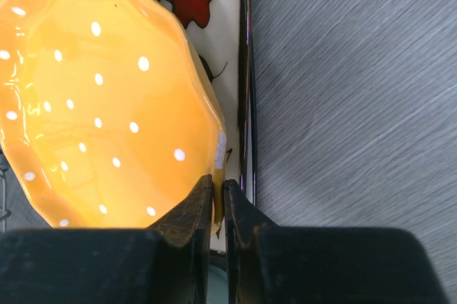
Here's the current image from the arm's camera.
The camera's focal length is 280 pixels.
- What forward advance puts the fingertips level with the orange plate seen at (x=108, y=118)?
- About 4.0 centimeters
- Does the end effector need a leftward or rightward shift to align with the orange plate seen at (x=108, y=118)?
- Left
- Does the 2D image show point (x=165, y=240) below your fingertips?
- Yes
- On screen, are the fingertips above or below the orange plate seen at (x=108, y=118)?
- Below
